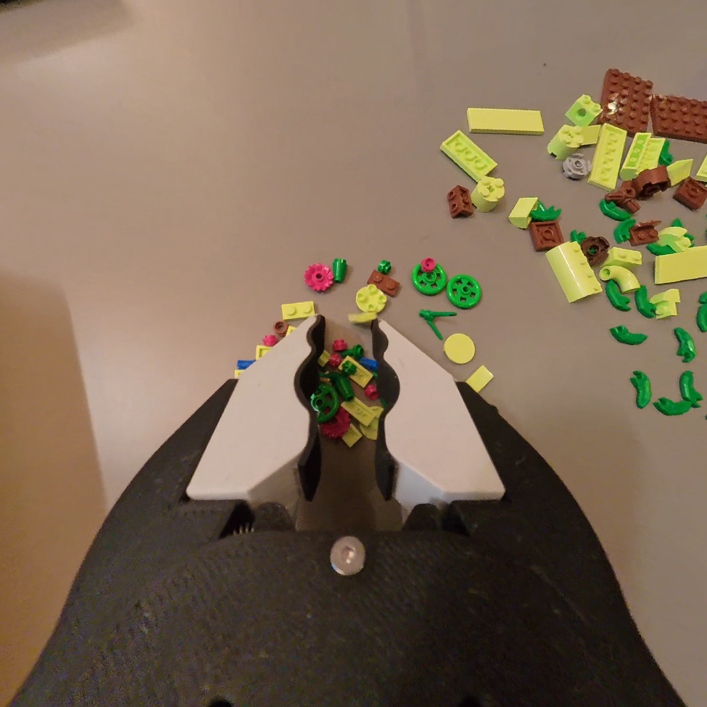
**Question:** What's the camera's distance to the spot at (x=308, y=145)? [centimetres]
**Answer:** around 17.6 cm

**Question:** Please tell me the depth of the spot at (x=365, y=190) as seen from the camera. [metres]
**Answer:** around 0.173 m

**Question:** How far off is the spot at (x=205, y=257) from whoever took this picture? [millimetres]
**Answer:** around 156 mm

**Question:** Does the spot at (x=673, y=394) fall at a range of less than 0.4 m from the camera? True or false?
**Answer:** true

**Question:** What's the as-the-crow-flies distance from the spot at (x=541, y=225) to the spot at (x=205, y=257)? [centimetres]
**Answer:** around 19.0 cm

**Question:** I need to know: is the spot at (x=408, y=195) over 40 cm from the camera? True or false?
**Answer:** false

